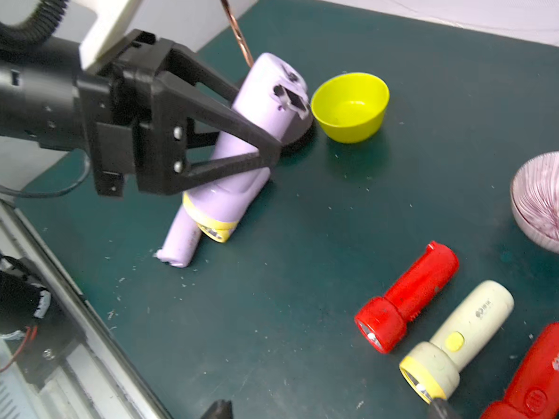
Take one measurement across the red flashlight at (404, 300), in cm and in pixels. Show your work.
Actual size: about 12.2 cm
Edges: (367, 338), (453, 252)
Size in the image = sqrt((453 - 367)^2 + (338 - 252)^2) = 122 px
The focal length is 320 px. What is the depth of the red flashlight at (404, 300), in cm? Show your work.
Distance = focal length * actual size / size in the image = 320 * 12.2 / 122 = 32.0 cm
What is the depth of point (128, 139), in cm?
17.6
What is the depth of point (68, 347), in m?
0.38
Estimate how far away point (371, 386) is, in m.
0.31
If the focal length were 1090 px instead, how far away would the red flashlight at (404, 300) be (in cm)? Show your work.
Distance = focal length * actual size / size in the image = 1090 * 12.2 / 122 = 109.0 cm
